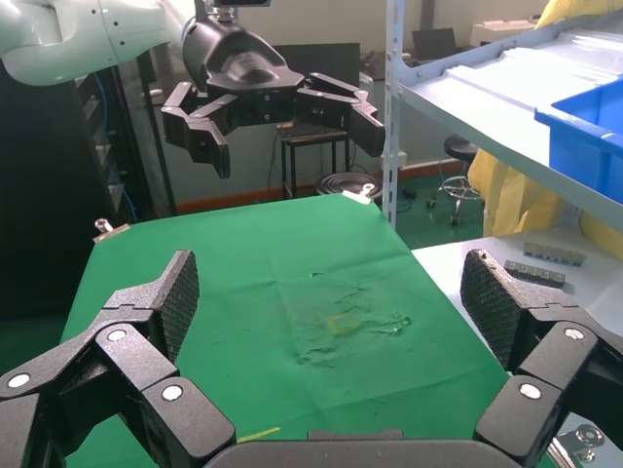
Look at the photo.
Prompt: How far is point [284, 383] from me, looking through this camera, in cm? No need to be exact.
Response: 48 cm

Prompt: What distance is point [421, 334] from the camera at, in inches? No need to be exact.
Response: 21 in

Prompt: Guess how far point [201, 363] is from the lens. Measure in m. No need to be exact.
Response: 0.51 m

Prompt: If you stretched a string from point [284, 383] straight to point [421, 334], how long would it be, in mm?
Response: 183 mm

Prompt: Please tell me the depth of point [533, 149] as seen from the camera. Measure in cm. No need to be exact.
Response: 42 cm

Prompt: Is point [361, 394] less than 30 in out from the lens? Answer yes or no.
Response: yes

